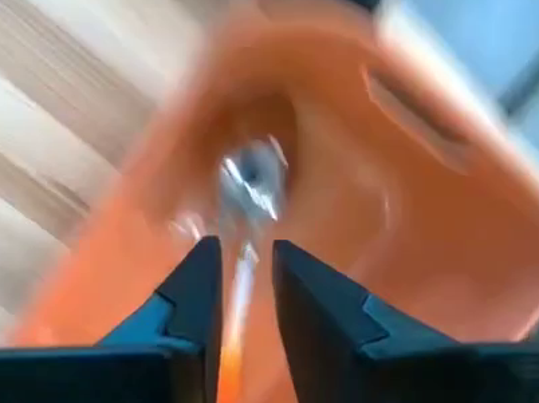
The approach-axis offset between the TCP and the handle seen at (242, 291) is 3.4 inches.
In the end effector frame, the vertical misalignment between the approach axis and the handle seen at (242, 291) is 2.8 inches down.
